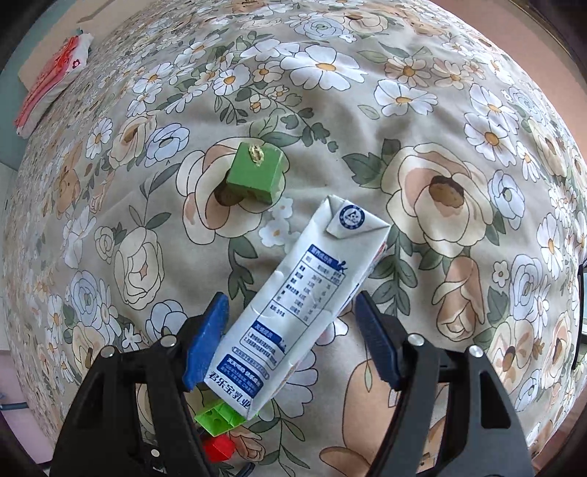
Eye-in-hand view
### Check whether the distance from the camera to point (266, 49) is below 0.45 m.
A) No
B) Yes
B

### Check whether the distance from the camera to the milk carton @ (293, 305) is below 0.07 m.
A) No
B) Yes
A

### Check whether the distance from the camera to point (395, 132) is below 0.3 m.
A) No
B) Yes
B

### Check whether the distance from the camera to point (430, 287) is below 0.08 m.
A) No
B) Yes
A

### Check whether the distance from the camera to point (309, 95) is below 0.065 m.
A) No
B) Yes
A

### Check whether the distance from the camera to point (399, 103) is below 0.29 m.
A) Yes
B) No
A

